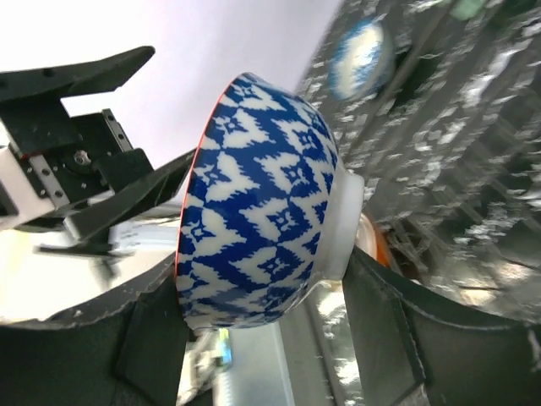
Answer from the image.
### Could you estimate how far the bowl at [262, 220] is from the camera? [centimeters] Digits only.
10.3

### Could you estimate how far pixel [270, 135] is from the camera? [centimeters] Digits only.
10.7

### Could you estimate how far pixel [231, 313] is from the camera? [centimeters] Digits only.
11.9

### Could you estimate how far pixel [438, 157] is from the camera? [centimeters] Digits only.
39.7

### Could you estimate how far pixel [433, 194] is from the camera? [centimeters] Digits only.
39.7

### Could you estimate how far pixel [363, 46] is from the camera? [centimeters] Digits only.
51.2

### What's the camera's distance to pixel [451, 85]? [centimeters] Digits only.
39.3

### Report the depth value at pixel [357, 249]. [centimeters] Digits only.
13.1

